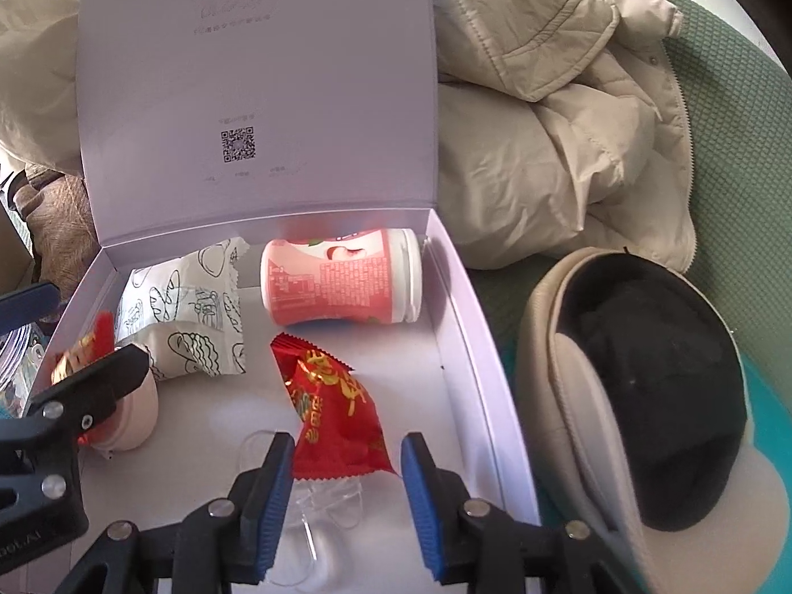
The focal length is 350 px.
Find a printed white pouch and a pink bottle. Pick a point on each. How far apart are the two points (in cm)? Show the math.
Printed white pouch: at (186, 314), depth ≈ 16.0 cm
Pink bottle: at (345, 283), depth ≈ 17.2 cm
Gap across the image ≈ 8.1 cm
Depth gap = 17.2 - 16.0 = 1.2 cm
Straight-line distance = sqrt(gap across the image^2 + depth gap^2) = sqrt(8.1^2 + 1.2^2) = 8.2 cm
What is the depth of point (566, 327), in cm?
15.4
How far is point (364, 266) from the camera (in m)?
0.169
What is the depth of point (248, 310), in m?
0.216
